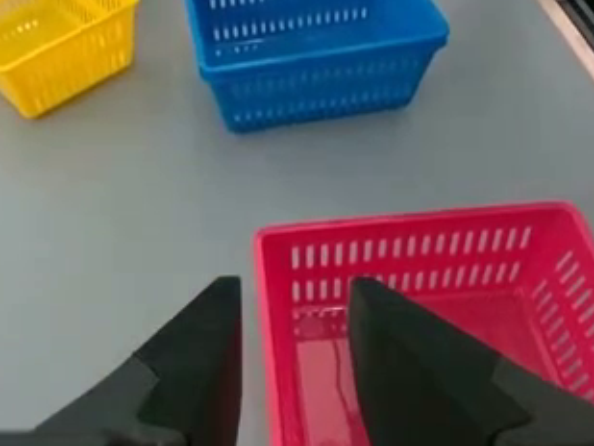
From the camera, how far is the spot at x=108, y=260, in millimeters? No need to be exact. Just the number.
344

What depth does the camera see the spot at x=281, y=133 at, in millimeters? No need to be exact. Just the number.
408

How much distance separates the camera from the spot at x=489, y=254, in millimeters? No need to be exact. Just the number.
315

